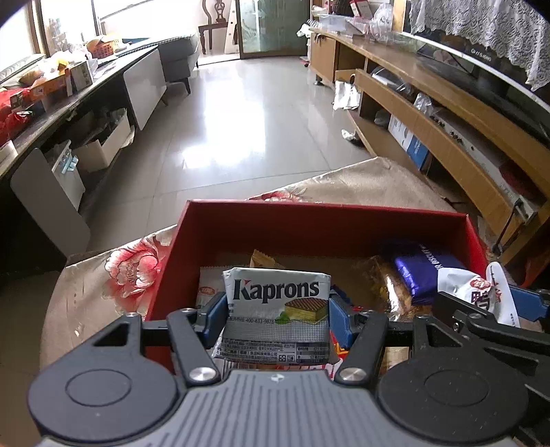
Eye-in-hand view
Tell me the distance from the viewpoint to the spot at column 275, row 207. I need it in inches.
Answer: 8.5 in
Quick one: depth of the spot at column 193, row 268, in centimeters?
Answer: 22.3 cm
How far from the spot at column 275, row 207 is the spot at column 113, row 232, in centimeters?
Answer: 64.5 cm
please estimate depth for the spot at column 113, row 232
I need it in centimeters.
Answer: 64.6 cm
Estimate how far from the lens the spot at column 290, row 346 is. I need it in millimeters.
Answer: 127 mm
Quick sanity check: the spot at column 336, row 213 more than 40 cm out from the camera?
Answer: No
